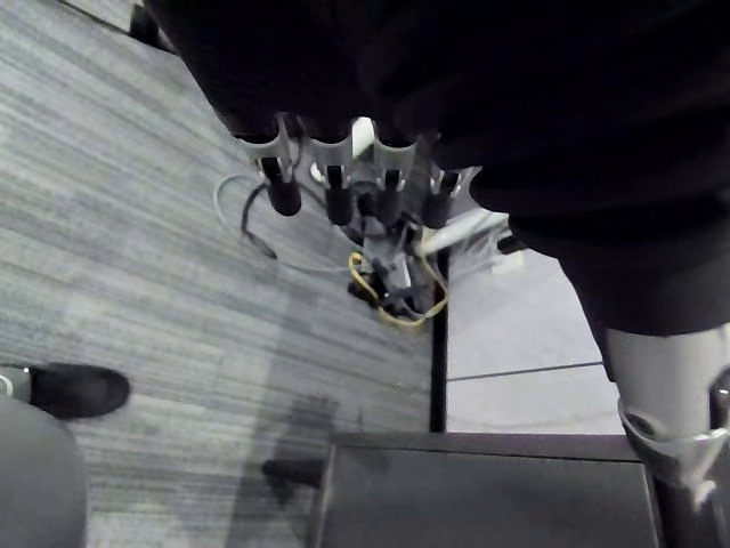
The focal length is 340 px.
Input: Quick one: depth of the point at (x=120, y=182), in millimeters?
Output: 611 millimeters from the camera.
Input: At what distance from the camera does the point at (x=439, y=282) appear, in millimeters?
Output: The camera is 1067 millimeters from the point at (x=439, y=282).
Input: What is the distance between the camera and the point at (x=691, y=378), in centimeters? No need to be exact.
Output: 6 centimeters, roughly.
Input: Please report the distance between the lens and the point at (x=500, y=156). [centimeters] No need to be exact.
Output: I'd estimate 6 centimeters.
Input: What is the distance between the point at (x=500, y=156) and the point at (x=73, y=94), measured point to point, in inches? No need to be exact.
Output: 33 inches
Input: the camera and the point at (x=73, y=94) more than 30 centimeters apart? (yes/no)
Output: yes
